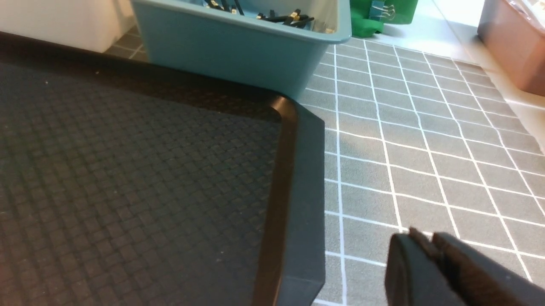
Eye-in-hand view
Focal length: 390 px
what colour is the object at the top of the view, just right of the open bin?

green

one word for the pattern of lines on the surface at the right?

grid

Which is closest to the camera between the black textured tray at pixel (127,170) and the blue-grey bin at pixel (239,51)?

The black textured tray is closer to the camera.

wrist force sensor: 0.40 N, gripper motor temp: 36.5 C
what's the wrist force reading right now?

0.40 N

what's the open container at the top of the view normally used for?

It's normally used for holding or storing things.

